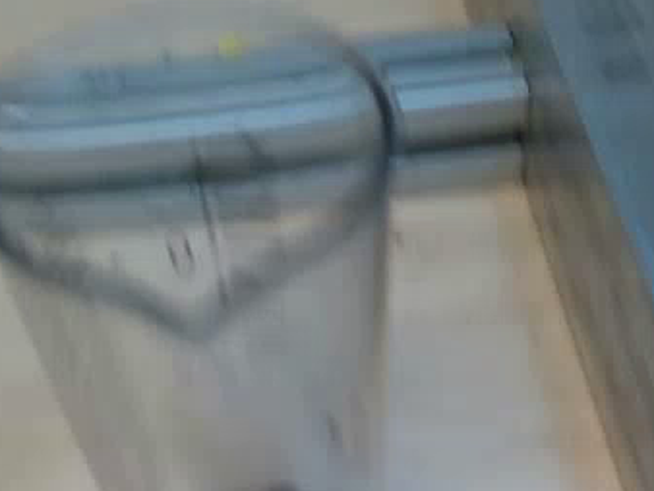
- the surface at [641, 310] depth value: 21.2 cm
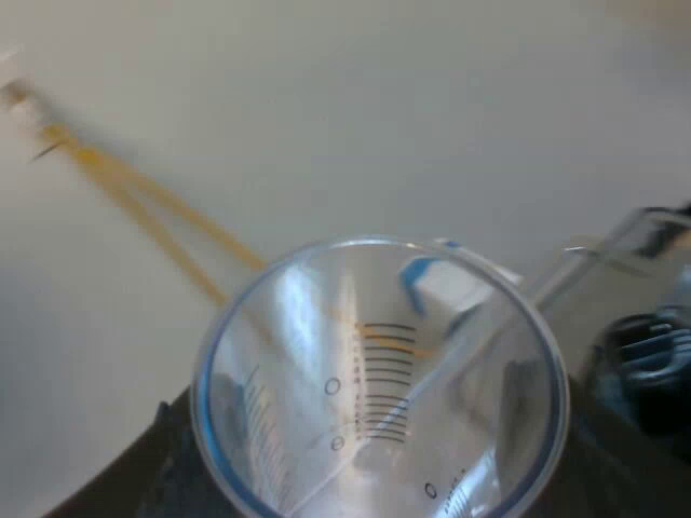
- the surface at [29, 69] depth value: 79.5 cm
